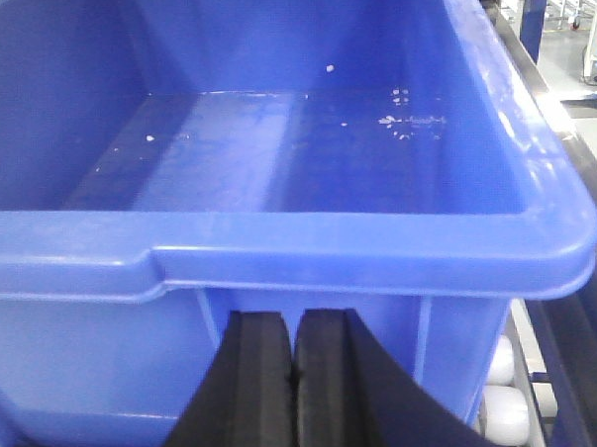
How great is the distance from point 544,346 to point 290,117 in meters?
0.34

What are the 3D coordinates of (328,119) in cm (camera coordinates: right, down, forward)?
(3.2, -11.2, 52.3)

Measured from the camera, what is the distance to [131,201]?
43.7 centimetres

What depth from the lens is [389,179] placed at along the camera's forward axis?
1.405 feet

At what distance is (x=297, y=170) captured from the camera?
45.2cm

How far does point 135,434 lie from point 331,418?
15.7 centimetres

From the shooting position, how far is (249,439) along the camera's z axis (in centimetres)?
7.6

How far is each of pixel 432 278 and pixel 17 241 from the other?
0.10m

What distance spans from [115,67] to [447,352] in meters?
0.50

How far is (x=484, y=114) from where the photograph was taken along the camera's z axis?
0.560ft

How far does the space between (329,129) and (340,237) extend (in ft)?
1.30

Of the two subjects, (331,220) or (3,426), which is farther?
(3,426)

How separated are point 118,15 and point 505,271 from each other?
21.49 inches

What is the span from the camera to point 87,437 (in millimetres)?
215

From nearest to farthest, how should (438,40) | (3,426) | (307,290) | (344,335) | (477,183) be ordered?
(344,335) → (307,290) → (477,183) → (3,426) → (438,40)

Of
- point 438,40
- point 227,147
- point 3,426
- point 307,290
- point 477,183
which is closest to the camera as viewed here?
point 307,290

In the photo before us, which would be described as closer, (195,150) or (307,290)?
(307,290)

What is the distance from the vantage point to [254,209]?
0.41 meters

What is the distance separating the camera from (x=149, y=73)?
589 millimetres

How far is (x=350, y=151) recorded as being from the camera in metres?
0.47

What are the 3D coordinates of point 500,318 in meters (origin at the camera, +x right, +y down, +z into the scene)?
(0.057, 0.027, 0.140)

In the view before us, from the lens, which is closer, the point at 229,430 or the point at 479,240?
the point at 229,430

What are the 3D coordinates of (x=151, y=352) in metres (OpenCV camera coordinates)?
(-0.046, 0.040, 0.154)
